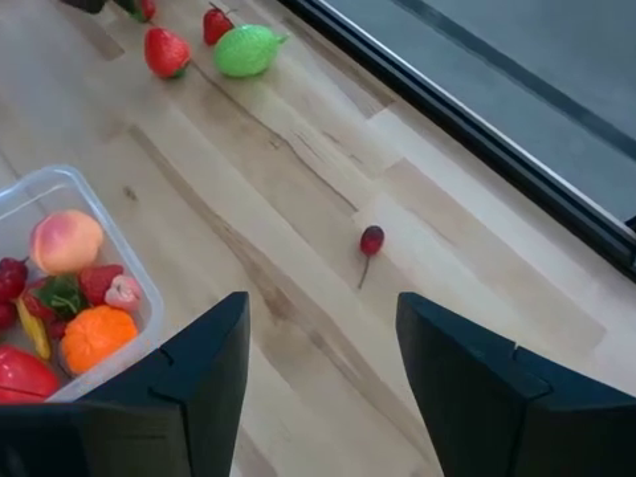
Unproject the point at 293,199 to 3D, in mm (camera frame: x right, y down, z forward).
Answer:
(-23, -36, 394)

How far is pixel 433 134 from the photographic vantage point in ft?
1.417

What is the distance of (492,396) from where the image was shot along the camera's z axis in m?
0.069

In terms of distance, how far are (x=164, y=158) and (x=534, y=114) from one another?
1.504 metres

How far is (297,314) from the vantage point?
0.348 meters

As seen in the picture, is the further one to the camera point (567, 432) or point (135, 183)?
point (135, 183)

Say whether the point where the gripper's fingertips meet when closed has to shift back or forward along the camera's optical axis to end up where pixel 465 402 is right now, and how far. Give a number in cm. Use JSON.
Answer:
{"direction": "back", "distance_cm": 3.3}

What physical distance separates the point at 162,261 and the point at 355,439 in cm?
20.9

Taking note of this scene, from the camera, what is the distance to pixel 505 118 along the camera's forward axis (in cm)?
153.6

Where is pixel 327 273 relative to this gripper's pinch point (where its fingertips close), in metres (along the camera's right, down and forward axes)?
(0.003, 0.011, 0.255)

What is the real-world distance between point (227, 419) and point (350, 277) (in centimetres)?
28.6

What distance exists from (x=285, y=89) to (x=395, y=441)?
0.344m

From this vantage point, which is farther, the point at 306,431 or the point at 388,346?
the point at 388,346

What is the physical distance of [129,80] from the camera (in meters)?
0.450

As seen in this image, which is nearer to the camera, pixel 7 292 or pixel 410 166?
pixel 7 292

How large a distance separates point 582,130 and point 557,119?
0.290 feet

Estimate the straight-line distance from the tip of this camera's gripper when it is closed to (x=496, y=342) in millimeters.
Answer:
41

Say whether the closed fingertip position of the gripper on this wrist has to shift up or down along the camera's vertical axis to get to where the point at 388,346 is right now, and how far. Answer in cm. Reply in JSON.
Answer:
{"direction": "down", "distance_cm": 6.6}

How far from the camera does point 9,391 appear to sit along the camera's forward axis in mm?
267

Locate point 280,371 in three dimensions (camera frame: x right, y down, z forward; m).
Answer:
(-0.029, 0.101, 0.328)

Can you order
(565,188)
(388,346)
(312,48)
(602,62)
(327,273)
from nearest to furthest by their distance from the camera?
1. (388,346)
2. (327,273)
3. (565,188)
4. (312,48)
5. (602,62)

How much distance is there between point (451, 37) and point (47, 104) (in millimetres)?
1649

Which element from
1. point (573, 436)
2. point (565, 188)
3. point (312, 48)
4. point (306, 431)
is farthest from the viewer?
point (312, 48)

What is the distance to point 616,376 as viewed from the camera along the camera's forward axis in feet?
1.108

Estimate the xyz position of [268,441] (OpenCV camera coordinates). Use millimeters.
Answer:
(-36, 145, 307)

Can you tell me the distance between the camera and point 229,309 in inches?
3.66

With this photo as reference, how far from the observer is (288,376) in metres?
0.327
